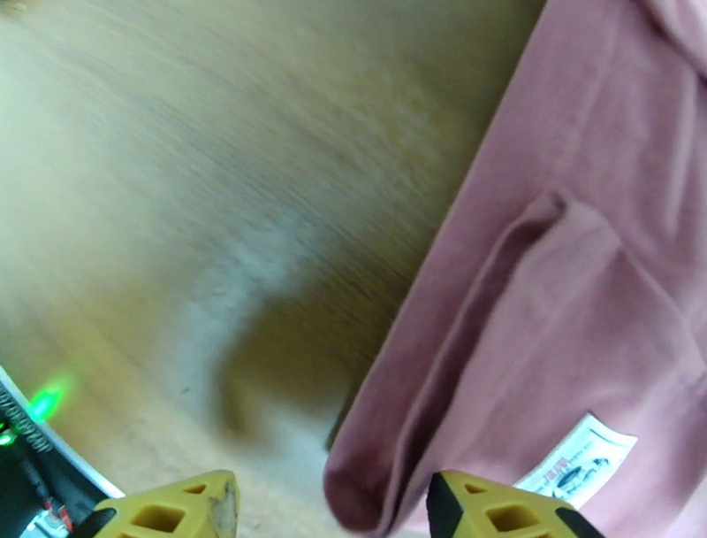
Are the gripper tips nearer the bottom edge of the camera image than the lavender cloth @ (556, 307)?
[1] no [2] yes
[2]
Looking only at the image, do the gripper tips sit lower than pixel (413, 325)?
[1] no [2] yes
[2]
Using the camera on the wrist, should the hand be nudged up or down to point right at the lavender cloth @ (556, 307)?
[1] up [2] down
[1]
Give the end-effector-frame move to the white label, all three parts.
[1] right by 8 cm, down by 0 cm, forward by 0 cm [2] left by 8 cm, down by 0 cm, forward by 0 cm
[1]
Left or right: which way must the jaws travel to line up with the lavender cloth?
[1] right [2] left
[1]
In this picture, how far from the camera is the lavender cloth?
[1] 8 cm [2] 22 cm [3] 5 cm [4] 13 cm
[1]
